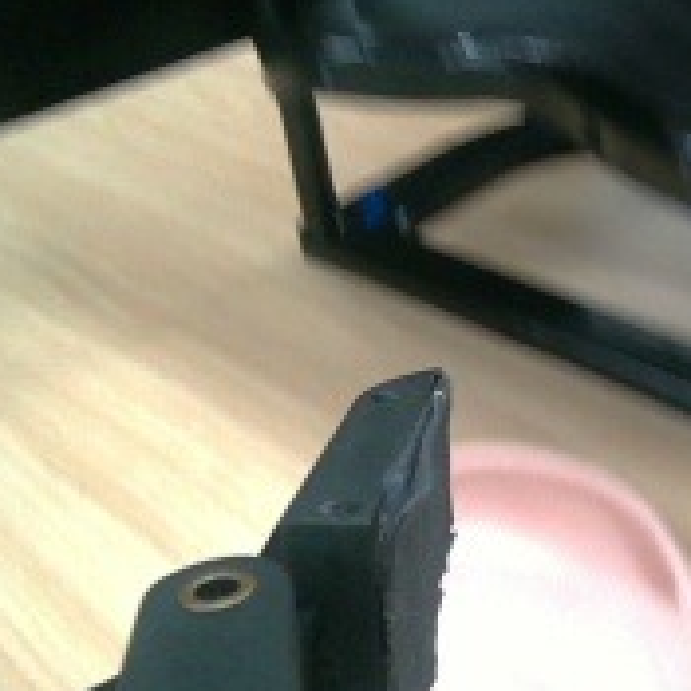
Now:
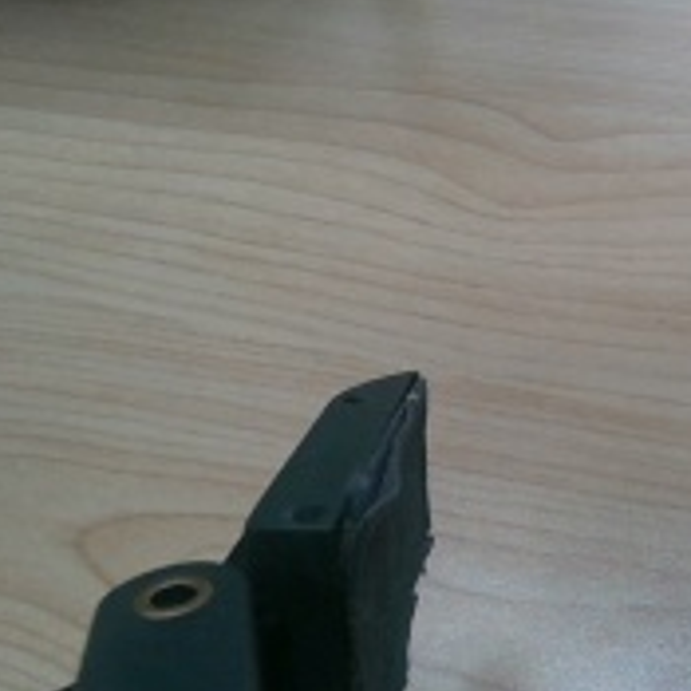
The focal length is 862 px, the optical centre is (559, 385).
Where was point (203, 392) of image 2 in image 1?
out of view
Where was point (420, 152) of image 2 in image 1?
out of view
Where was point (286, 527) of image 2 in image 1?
on the gripper
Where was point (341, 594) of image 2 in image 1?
on the gripper
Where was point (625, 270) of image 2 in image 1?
out of view
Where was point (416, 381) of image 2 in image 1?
on the gripper
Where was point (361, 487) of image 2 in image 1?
on the gripper
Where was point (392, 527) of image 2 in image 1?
on the gripper
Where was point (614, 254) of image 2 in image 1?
out of view
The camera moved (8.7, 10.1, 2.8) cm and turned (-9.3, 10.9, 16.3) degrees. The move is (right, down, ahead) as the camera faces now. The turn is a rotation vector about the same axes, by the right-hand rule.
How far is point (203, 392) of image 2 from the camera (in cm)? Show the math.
Match in image 1: out of view, so can't triangulate
Depth ~ 16.1 cm
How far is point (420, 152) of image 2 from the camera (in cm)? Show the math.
Match in image 1: out of view, so can't triangulate
Depth ~ 20.2 cm
